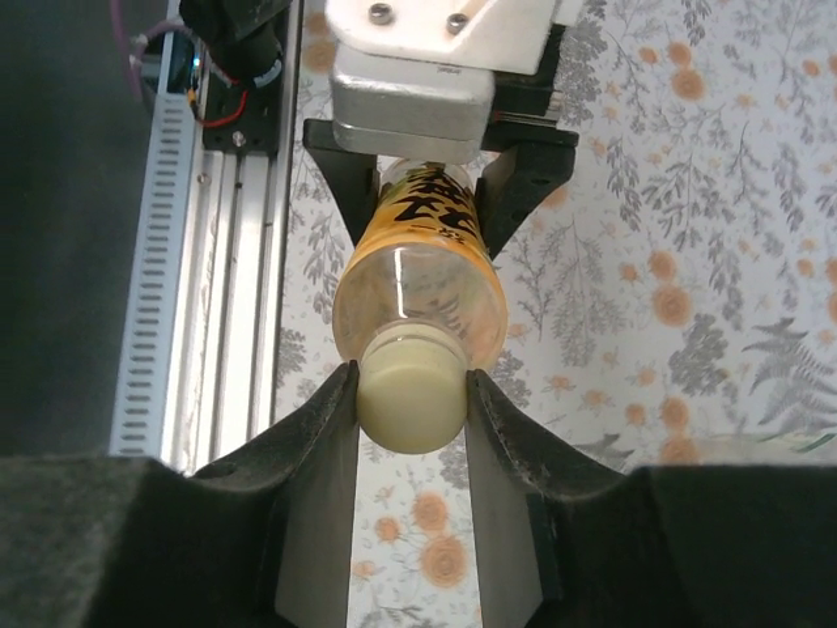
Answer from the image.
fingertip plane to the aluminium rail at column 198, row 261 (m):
0.256
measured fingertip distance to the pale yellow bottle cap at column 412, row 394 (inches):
0.7
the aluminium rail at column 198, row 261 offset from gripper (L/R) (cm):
20.4 left
